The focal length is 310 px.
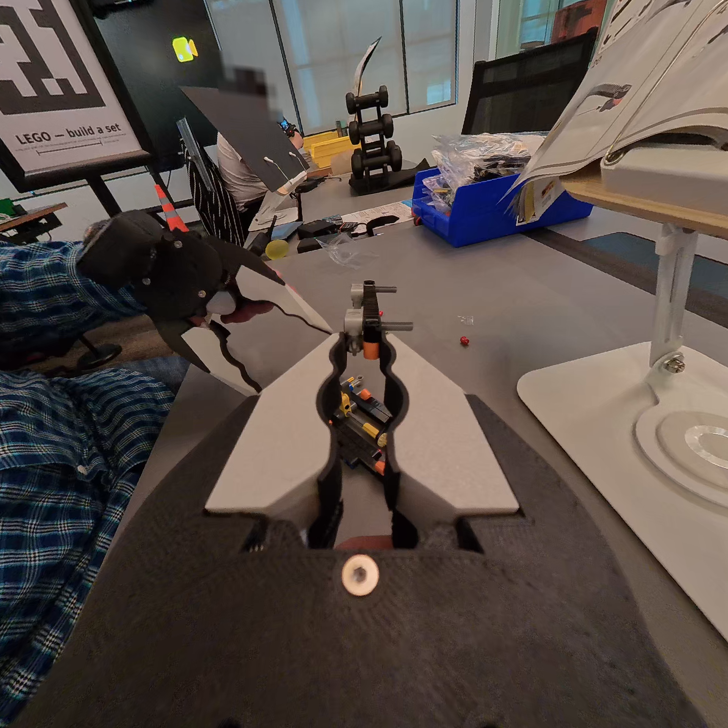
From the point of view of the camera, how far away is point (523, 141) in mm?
510

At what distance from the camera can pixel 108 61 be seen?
53.1 cm

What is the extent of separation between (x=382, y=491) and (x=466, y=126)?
1.645 m

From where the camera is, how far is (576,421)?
24.3 centimetres

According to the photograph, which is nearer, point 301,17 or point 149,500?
point 149,500

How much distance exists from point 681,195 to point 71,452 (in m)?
0.437

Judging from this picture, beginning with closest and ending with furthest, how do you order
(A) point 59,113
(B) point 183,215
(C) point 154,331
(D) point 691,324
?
(D) point 691,324
(A) point 59,113
(C) point 154,331
(B) point 183,215

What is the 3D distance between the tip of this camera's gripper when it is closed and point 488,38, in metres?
5.576

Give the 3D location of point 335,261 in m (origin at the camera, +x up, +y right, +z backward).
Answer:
(0.199, -0.055, -0.594)

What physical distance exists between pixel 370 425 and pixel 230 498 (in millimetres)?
205

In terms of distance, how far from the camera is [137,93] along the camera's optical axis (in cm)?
271.3

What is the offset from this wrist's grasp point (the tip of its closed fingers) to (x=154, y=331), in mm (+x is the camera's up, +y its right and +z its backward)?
(212, -1450, -1957)

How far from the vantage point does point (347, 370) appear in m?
0.346

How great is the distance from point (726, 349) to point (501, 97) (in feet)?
4.696

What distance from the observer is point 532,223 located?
558 mm

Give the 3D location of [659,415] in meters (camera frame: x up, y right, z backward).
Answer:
(-0.039, 0.222, -0.229)

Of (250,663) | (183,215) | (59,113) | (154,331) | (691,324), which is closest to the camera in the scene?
(250,663)

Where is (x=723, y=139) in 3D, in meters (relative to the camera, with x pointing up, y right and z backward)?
(0.095, 0.151, -0.128)

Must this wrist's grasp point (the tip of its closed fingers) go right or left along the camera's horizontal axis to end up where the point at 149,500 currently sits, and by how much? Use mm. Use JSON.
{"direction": "left", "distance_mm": 46}

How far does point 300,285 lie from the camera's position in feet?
1.818

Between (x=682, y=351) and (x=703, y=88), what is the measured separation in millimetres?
231

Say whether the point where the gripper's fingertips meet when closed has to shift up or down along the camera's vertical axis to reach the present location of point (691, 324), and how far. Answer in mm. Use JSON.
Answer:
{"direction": "up", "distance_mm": 25}

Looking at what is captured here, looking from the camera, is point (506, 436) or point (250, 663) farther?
point (506, 436)

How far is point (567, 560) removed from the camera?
0.055 m

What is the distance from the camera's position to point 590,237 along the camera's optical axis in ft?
1.657

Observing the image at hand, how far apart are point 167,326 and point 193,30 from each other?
3842 millimetres

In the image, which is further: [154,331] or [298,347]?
[154,331]
